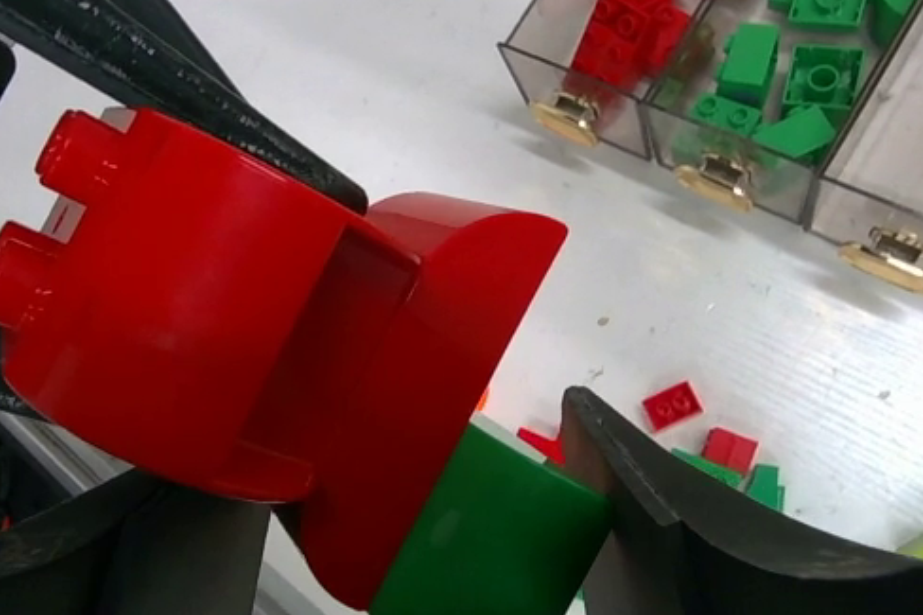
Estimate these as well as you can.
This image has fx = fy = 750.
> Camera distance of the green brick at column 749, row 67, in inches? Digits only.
13.8
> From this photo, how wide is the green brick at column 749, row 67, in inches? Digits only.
0.8
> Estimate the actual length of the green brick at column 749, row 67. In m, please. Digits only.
0.037
